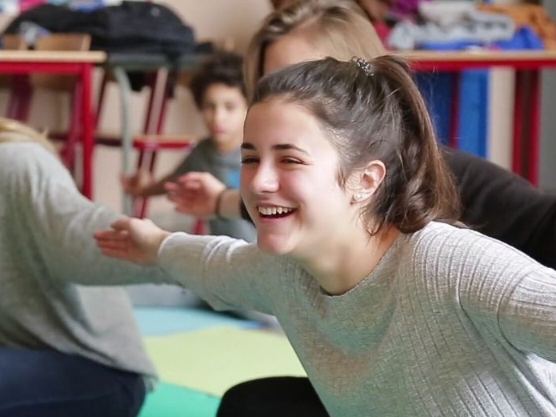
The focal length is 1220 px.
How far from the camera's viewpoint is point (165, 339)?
3.52 m

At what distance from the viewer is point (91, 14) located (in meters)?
5.06

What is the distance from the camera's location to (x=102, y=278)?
221cm

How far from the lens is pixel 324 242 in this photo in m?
1.44

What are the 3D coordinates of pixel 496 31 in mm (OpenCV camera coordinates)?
(1017, -823, 5707)

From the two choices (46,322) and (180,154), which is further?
(180,154)

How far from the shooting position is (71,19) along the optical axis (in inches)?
203

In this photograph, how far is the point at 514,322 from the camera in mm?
1242

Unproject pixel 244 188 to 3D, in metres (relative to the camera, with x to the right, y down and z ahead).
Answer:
(-0.04, -0.02, 1.43)

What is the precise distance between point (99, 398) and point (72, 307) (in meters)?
0.19

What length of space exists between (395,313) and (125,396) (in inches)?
45.5

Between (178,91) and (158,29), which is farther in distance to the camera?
(178,91)

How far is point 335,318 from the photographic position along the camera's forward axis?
1.49 meters

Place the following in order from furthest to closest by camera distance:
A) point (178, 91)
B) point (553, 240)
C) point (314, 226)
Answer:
point (178, 91) → point (553, 240) → point (314, 226)

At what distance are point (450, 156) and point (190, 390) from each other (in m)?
1.19

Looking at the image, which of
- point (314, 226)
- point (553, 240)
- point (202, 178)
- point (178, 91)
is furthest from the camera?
point (178, 91)

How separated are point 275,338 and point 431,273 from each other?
7.22 feet

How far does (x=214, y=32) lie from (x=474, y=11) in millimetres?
1444

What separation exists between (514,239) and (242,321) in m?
2.05

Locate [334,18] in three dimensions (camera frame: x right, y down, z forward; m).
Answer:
(0.09, -0.31, 1.99)

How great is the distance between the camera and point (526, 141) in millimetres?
6856

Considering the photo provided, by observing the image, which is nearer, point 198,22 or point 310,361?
point 310,361

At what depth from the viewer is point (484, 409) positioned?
136 centimetres
